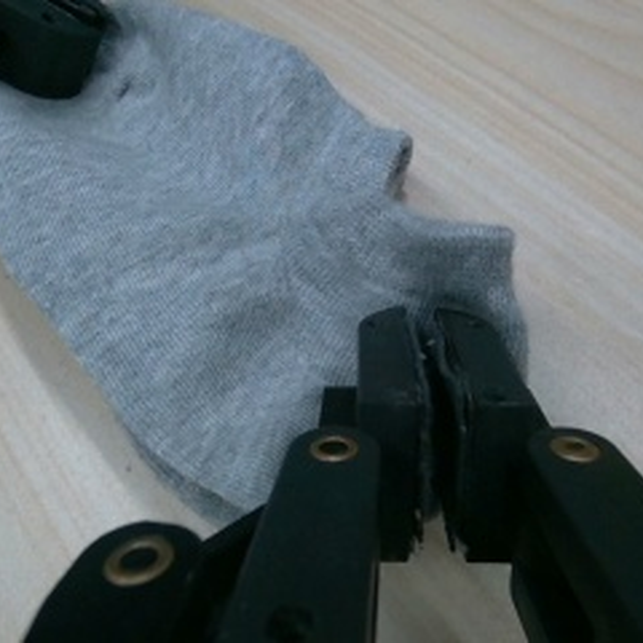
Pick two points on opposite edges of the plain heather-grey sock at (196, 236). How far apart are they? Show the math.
Physical size ≈ 7.2 cm
Edge pixels: (49, 318), (384, 132)
Size in the image = sqrt((384 - 49)^2 + (318 - 132)^2) = 383 px
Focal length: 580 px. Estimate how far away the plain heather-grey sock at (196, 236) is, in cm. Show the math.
Depth = focal length * physical size / size in the image = 580 * 7.2 / 383 = 10.9 cm
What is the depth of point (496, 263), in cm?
9.3
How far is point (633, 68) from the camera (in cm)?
15.4
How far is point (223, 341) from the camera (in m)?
0.099
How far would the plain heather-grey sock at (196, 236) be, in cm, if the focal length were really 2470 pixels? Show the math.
Depth = focal length * physical size / size in the image = 2470 * 7.2 / 383 = 46.4 cm
